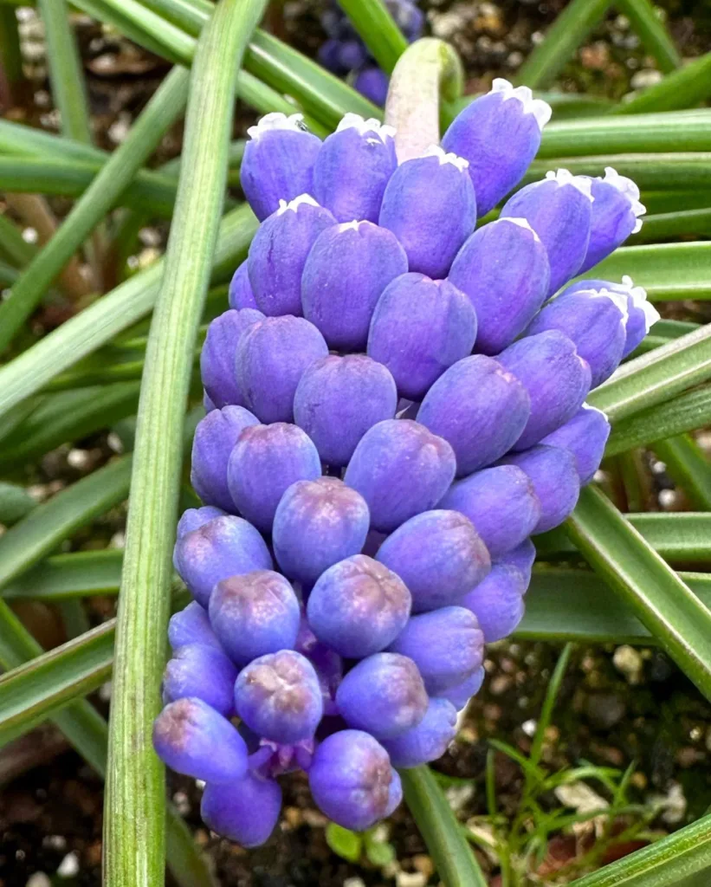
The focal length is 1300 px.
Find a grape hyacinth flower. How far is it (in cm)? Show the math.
Pixel: (384, 448)
Edge pixels: (254, 845), (501, 81)
Apparent size = √((501 - 254)² + (845 - 81)²) = 803 px
Physical size ≈ 3.4 cm
Depth = focal length · physical size / apparent size = 1300 · 3.4 / 803 = 5.5 cm
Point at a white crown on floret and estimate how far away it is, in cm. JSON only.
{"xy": [628, 193], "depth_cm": 6.4}
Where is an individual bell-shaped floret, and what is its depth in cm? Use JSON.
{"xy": [498, 139], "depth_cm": 6.4}
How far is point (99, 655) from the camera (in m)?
0.072
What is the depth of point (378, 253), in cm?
5.7
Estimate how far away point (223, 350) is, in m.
0.060
